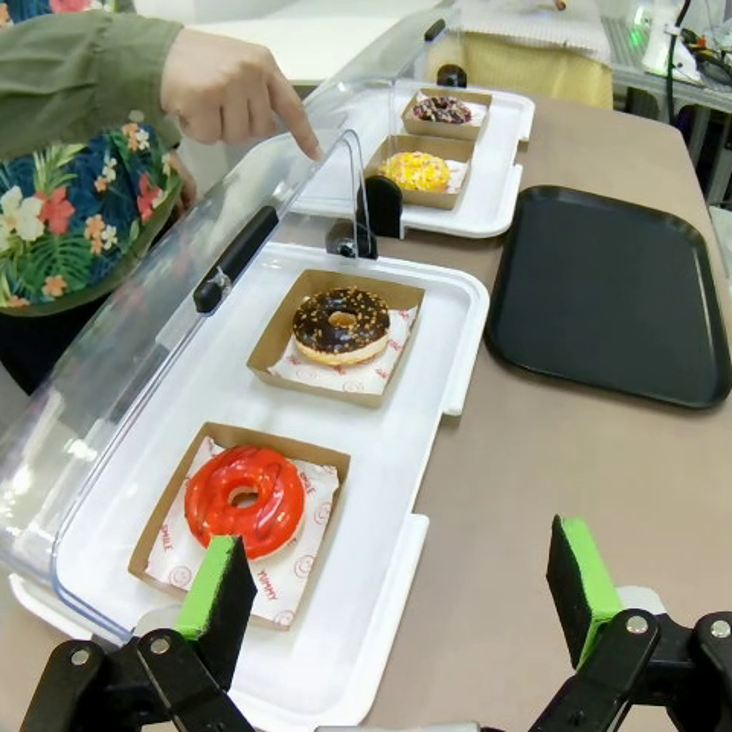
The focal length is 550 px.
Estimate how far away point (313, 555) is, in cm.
39.6
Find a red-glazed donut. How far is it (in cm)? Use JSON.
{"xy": [240, 471], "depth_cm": 40.8}
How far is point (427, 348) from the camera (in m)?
0.526
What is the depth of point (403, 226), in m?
0.640
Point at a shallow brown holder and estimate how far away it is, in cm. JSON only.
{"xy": [398, 296], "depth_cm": 55.5}
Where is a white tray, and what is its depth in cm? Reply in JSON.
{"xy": [307, 677], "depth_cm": 33.7}
